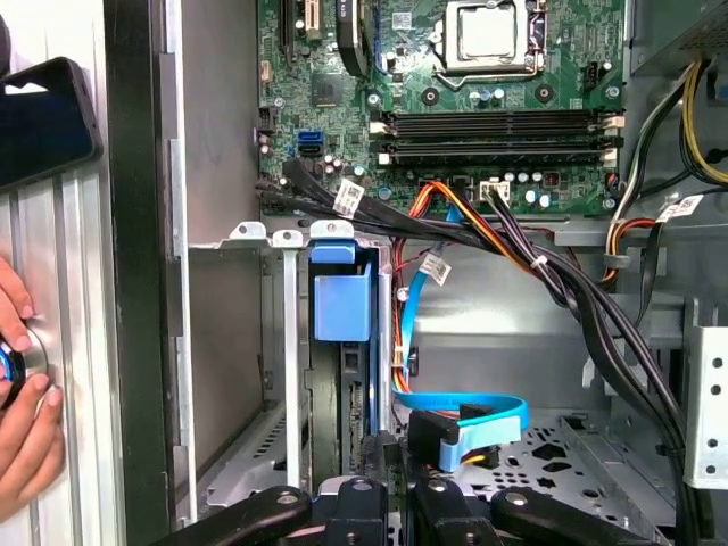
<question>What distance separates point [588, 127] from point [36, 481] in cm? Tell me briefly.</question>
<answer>Looks like 48.7 centimeters.</answer>
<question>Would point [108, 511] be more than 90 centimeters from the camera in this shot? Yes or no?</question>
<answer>No.</answer>
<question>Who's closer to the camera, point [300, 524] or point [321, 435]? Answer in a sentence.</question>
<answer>Point [300, 524] is closer.</answer>
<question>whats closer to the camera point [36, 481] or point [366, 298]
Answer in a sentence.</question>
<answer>Point [366, 298] is in front.</answer>
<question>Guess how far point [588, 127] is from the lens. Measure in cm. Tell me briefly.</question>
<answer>Around 28.9 centimeters.</answer>
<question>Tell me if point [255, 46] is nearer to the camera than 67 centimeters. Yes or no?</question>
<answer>Yes.</answer>
